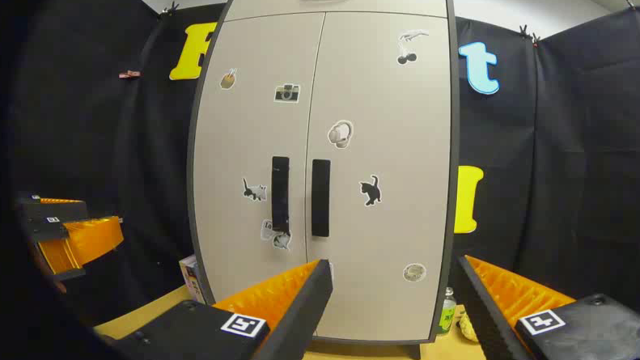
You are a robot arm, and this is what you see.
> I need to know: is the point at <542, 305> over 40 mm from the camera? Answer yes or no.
yes
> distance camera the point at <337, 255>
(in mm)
444 mm
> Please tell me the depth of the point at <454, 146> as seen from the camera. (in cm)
37.9 cm
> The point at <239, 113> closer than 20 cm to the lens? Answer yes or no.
no
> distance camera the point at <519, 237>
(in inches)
26.9 in
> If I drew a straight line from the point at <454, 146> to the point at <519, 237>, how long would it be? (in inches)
26.9 in
